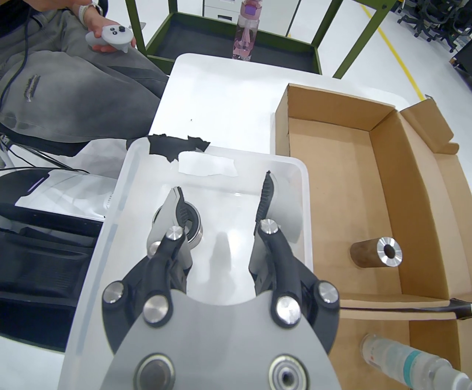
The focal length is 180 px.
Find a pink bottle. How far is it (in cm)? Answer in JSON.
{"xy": [245, 33], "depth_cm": 60.1}
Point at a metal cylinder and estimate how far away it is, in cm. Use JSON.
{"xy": [377, 252], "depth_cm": 21.7}
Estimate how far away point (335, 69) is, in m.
1.517
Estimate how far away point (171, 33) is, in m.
0.723
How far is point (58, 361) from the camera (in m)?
0.368
